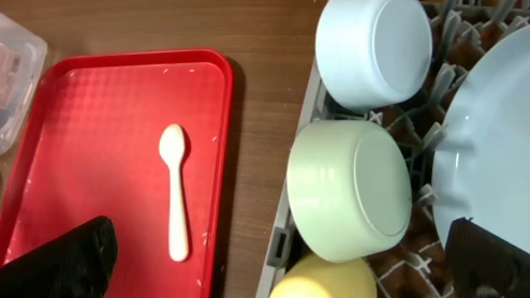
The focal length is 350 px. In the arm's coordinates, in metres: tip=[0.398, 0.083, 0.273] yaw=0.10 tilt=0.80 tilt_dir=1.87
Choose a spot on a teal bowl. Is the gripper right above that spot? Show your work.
Teal bowl: pixel (349, 188)
Going straight down, the gripper lands at: (327, 234)
Gap right in the picture ~ 0.017 m
Gap up in the picture ~ 0.030 m
Picture right, in the arm's axes = (cos(yaw), sin(yaw)) = (cos(0.10), sin(0.10)) = (0.995, 0.100)
Picture up, in the arm's axes = (-sin(yaw), cos(yaw)) = (-0.100, 0.995)
Move = gap right * picture right + gap up * picture up = 0.017 * (0.995, 0.100) + 0.030 * (-0.100, 0.995) = (0.014, 0.032) m
Target = tip + move = (0.398, 0.083) + (0.014, 0.032) = (0.412, 0.115) m
Distance to move = sqrt(0.014**2 + 0.032**2) = 0.035 m
Lined up (within 0.02 m)? 0.035 >= 0.02, so no
